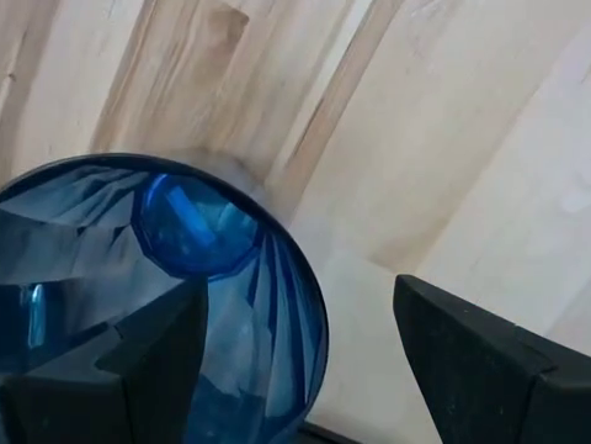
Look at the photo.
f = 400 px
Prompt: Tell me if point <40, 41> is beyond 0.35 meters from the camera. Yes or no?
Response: No

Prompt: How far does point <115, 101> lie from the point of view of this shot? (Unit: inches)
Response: It's about 7.2 inches away.

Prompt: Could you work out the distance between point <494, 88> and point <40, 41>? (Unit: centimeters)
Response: 21.5 centimeters

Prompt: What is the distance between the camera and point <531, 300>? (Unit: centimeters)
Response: Somewhere near 23.7 centimeters.

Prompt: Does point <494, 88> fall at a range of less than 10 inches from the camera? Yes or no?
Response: Yes

